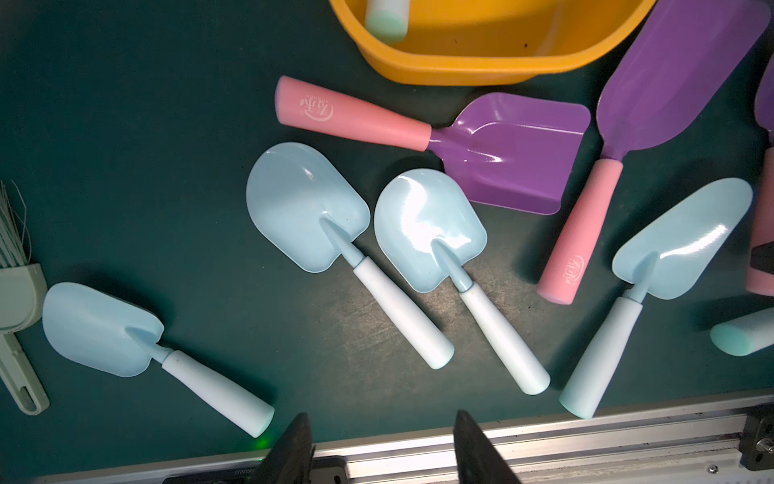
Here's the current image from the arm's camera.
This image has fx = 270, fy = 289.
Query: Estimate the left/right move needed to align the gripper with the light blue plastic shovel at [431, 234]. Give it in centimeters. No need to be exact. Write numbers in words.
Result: Four centimetres right.
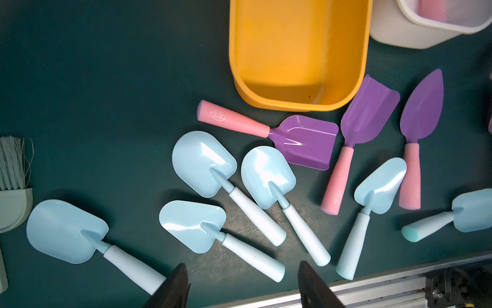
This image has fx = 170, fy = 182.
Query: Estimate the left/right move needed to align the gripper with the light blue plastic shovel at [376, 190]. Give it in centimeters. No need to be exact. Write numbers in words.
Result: Twenty-three centimetres right.
